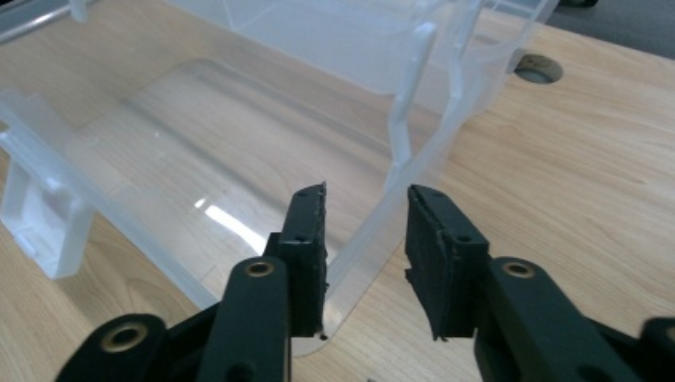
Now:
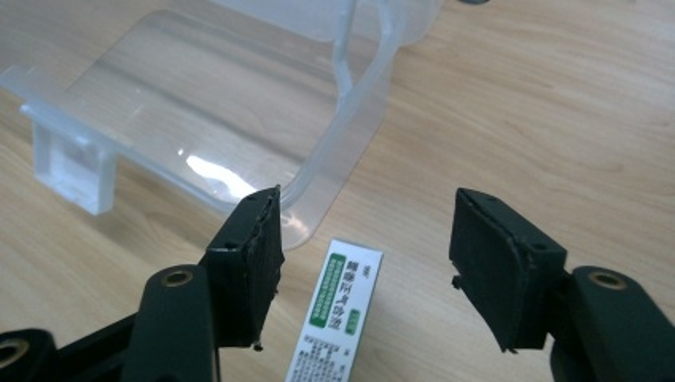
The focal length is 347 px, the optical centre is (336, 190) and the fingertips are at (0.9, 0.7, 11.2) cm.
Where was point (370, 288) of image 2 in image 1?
out of view
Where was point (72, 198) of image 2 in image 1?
[32, 252]
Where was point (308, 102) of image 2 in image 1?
[344, 168]
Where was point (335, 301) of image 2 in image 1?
out of view
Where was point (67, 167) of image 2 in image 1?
[43, 213]
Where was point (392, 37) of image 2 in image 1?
[462, 102]
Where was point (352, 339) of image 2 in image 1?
out of view
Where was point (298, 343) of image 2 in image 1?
out of view
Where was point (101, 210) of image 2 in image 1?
[60, 274]
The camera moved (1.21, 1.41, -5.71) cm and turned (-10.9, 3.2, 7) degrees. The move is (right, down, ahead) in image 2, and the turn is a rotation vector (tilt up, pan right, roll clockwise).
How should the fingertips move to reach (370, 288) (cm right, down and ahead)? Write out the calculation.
Match in image 1: out of view, so can't triangulate
Depth by eye ≈ 16.7 cm
Right of the camera = (x - centre x) · depth / focal length = (370 - 336) · 16.7 / 347 = 1.6 cm
Down from the camera = (y - centre y) · depth / focal length = (288 - 190) · 16.7 / 347 = 4.7 cm
From the fingertips = (right, down, depth) - fingertips = (1.6, 4.7, 16.7) - (0.9, 0.7, 11.2) = (0.7, 4.0, 5.5) cm
Between the fingers? no
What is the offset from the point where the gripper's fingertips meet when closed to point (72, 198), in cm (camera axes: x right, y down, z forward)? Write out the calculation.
Match in image 1: (32, 252)
Lens distortion: small
Corrected for the turn = (32, 252) rotated by (10.9, -3.2, -7) degrees = (11, 225)
Parallax in x = 11 - 72 = -61 px
Pixels from centre = 11 - 336 = -325 px
Depth = (focal length · move right - pixels from centre · move ahead) / parallax = (347 · 1.21 - (-325) · (-5.71)) / (-61) = (419.87 - 1855.75) / (-61) = -1435.88 / (-61) = 23.5 cm
Right of the camera ≈ -18.1 cm
Down from the camera ≈ 0.5 cm
From the fingertips = (right, down, depth) - fingertips = (-18.1, 0.5, 23.5) - (0.9, 0.7, 11.2) = (-19.0, -0.2, 12.3) cm
Between the fingers? no
